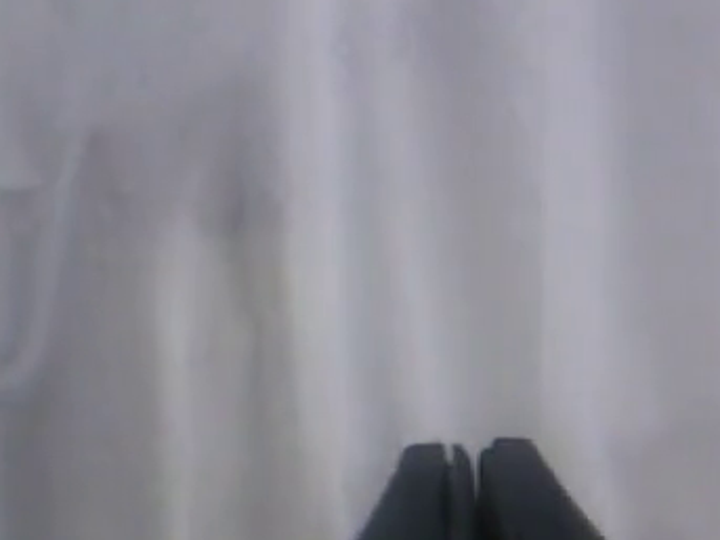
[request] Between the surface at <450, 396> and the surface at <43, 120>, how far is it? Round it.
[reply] About 12 in.
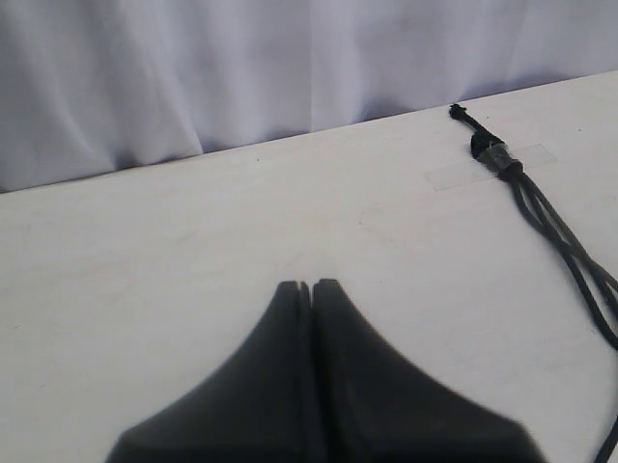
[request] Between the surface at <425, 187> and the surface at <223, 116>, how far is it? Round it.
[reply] About 9 in.
